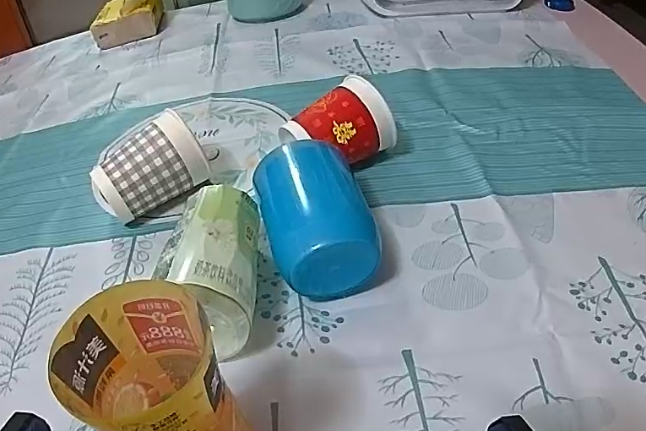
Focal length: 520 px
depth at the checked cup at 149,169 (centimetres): 43.3
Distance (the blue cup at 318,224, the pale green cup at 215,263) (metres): 0.074
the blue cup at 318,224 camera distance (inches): 13.4
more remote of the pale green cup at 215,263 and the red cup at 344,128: red cup
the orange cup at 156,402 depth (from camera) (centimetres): 18.1
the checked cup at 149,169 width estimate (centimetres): 10.2
